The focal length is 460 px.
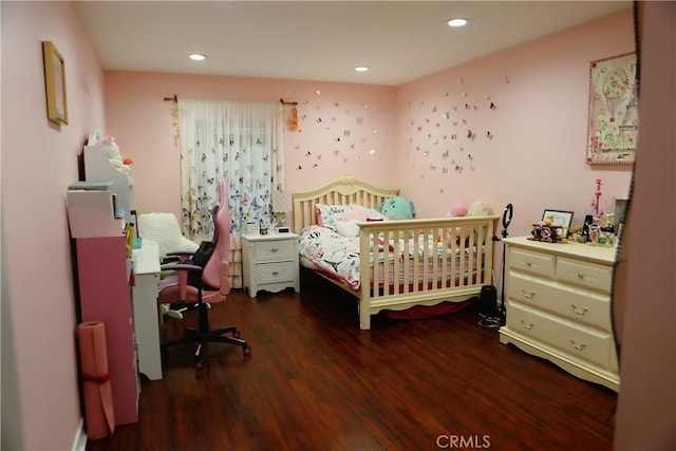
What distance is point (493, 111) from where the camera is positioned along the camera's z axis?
4.20 m

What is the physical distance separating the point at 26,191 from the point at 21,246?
210mm

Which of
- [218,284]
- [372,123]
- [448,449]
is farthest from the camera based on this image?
[372,123]

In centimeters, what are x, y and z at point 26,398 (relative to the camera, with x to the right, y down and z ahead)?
(-95, 53, 142)

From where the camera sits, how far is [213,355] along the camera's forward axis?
3246mm

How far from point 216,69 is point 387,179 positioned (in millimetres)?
2400

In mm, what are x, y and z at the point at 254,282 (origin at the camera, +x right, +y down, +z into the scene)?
(-868, 590, 4789)

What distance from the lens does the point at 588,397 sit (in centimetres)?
259

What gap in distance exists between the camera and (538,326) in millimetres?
3121

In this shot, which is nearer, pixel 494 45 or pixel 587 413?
pixel 587 413

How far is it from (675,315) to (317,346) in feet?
9.31

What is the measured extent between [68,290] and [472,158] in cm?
360

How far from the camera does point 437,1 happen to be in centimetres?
286

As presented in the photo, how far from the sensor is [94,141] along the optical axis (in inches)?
118

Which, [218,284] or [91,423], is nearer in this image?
[91,423]

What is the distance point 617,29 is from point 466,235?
1.92 meters

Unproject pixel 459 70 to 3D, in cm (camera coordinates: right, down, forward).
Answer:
(121, -154, 461)

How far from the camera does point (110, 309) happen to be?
2301mm

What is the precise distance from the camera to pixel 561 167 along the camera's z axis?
11.7ft

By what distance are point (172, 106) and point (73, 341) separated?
10.9 feet

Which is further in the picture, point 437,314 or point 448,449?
point 437,314

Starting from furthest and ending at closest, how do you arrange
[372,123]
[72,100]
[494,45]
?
1. [372,123]
2. [494,45]
3. [72,100]

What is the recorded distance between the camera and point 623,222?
0.85 m
